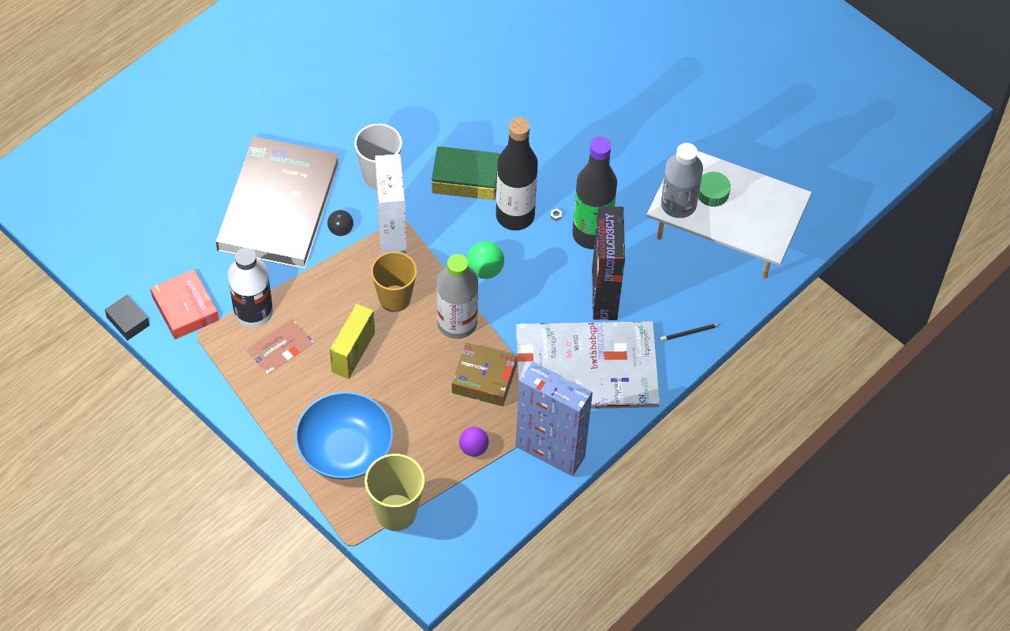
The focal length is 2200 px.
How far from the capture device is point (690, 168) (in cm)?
320.5

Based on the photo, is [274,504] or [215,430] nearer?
[215,430]

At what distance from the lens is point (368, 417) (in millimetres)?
3170

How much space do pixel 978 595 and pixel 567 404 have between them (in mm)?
1238

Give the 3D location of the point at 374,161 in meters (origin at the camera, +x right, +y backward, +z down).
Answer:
(-0.197, -3.314, -0.233)

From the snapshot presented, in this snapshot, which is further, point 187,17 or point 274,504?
point 187,17

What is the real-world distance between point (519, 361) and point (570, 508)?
2.598 feet

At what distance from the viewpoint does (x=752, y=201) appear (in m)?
3.315

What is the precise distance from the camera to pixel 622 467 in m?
4.006

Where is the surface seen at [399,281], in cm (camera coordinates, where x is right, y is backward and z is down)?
(-15.8, -329.0, -5.0)

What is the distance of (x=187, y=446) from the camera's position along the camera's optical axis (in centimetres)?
400.8

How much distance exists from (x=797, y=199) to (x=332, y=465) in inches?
31.93

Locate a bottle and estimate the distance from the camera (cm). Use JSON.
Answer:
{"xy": [457, 298], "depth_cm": 316.0}

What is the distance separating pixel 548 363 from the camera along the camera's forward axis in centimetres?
322.7

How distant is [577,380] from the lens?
321.2cm

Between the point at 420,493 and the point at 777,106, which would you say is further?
the point at 777,106

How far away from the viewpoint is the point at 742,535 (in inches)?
106.36

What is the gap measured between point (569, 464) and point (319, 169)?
63.4cm
